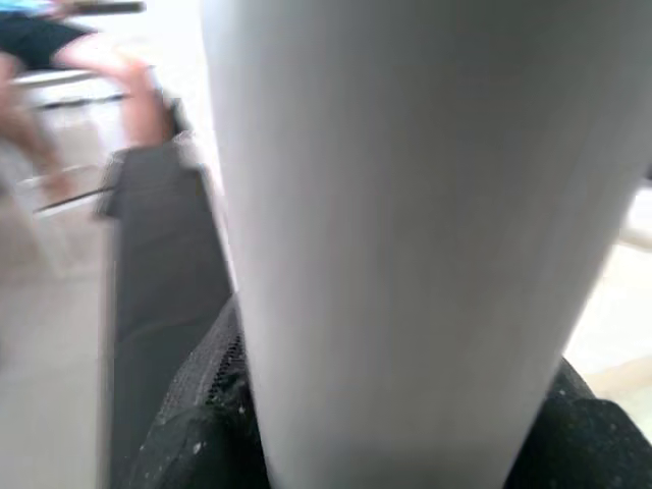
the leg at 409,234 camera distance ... 4.6 centimeters
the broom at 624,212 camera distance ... not found
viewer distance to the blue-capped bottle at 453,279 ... not in this picture
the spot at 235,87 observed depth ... 4.6 centimeters
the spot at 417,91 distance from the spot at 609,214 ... 2.8 centimeters
